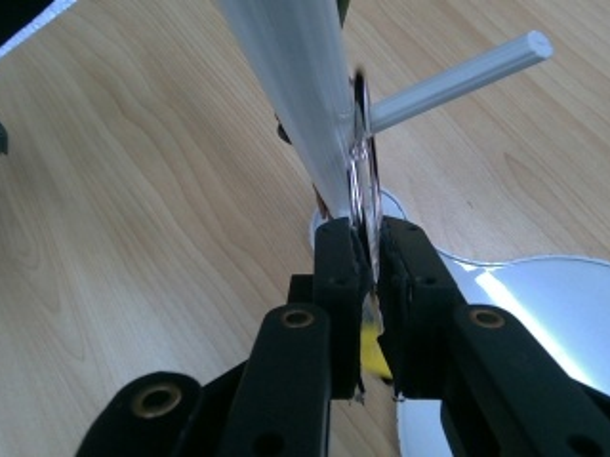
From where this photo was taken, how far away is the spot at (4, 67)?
0.356m
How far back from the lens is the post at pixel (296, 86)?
0.080m
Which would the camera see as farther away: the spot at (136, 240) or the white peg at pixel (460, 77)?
the spot at (136, 240)
